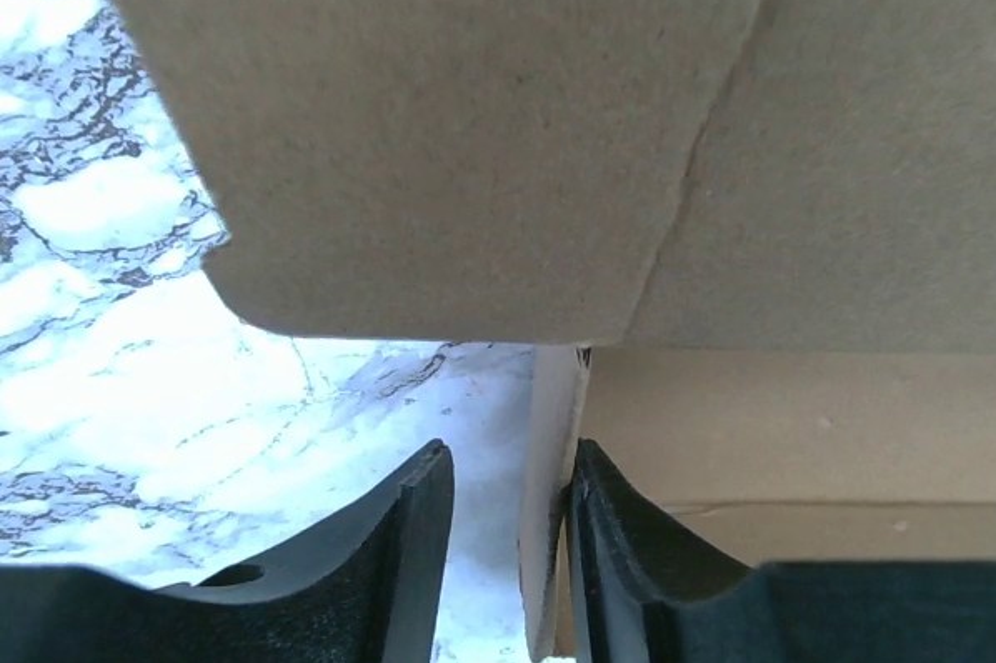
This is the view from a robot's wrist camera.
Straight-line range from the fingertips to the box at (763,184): 0.096 meters.
